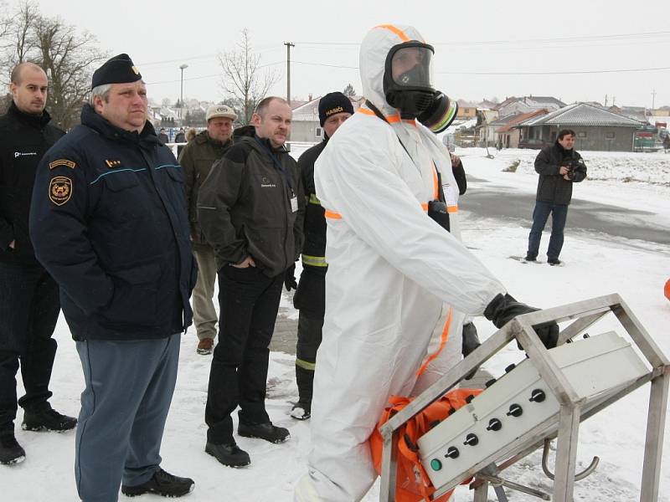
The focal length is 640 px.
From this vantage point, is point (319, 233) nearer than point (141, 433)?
No

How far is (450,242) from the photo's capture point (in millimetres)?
2074

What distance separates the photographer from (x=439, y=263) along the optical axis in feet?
6.66

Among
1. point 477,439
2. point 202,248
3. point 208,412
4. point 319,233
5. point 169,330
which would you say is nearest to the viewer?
point 477,439

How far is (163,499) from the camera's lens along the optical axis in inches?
125

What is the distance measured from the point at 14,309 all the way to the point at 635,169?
34.4m

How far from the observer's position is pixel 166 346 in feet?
9.92

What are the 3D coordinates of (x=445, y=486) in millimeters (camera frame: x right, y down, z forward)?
(352, 747, 2029)

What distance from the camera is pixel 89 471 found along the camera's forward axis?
2.79 meters

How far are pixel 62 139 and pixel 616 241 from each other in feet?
33.9

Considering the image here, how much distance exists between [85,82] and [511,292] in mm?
44206

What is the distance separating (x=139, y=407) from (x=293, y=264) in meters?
1.38

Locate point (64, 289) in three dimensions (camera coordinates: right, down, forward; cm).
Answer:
(-116, 17, 273)

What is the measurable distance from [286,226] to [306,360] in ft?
3.35

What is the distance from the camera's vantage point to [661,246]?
10.6 meters

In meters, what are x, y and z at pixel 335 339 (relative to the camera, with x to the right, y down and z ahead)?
(0.00, 0.33, 2.42)

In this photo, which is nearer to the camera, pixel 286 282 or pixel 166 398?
pixel 166 398

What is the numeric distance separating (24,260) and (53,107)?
38305mm

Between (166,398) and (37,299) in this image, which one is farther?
(37,299)

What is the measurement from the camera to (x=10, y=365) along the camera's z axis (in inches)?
144

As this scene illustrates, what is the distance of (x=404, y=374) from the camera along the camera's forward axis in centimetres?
244

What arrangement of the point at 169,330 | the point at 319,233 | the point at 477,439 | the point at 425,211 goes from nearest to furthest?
the point at 477,439 → the point at 425,211 → the point at 169,330 → the point at 319,233

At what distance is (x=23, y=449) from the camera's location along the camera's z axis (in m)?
3.60
